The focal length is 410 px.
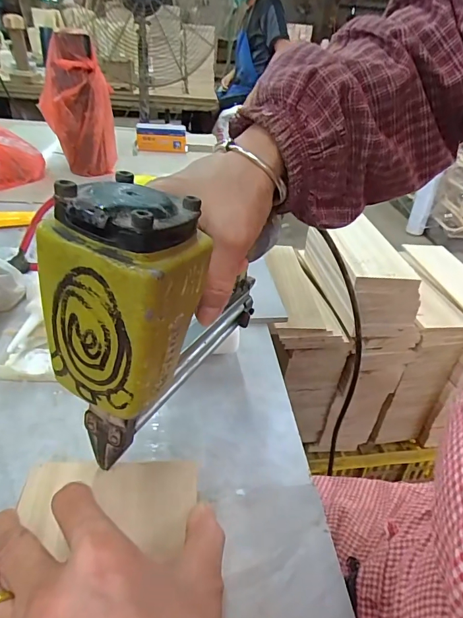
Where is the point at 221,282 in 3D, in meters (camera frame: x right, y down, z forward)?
(-0.005, -0.015, 0.230)

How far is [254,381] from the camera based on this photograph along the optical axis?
42.6 centimetres

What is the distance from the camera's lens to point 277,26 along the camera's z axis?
7.953 feet

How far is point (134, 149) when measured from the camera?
108.4 cm

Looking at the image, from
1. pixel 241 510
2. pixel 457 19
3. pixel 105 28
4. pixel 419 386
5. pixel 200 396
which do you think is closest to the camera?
pixel 457 19

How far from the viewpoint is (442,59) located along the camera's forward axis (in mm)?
251

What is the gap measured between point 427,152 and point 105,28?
256.0cm

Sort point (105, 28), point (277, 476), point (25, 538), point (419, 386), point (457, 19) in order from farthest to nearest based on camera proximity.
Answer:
point (105, 28) → point (419, 386) → point (277, 476) → point (457, 19) → point (25, 538)

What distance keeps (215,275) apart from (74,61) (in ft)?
2.45

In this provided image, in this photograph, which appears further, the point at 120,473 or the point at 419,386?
the point at 419,386

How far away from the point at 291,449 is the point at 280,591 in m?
0.12

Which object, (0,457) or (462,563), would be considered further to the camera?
(0,457)

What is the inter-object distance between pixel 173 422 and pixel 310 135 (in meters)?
0.26

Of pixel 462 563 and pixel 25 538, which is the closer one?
pixel 462 563

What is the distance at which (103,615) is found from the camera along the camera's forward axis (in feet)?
0.50

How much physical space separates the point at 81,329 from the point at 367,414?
2.253ft

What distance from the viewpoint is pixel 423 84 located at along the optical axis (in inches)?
10.24

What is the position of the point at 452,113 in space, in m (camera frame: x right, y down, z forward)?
(0.146, -0.130, 0.271)

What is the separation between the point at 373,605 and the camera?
277 millimetres

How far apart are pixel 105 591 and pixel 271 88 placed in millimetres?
265

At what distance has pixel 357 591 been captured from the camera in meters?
0.29

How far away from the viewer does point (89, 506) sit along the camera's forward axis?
0.19 meters

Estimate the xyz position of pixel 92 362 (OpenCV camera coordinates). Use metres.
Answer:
(-0.062, 0.024, 0.181)
